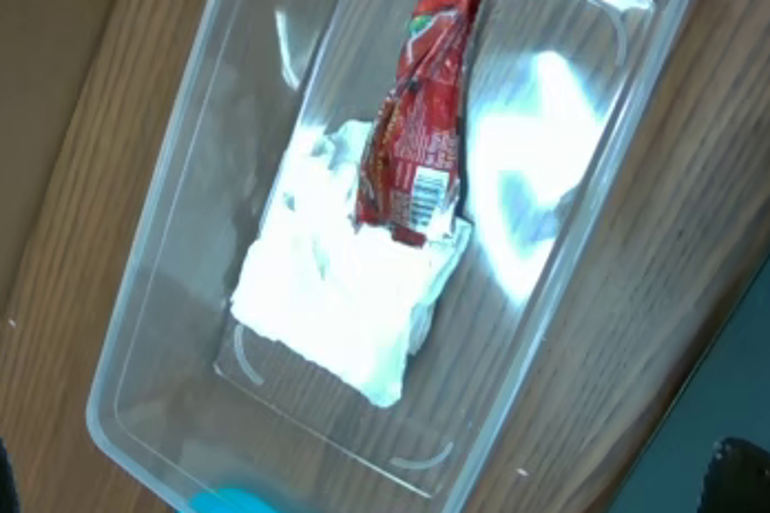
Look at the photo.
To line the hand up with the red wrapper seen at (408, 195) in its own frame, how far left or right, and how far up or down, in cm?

right 2.5 centimetres, then down 7.0 centimetres

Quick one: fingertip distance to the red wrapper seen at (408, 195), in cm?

about 26.7 centimetres

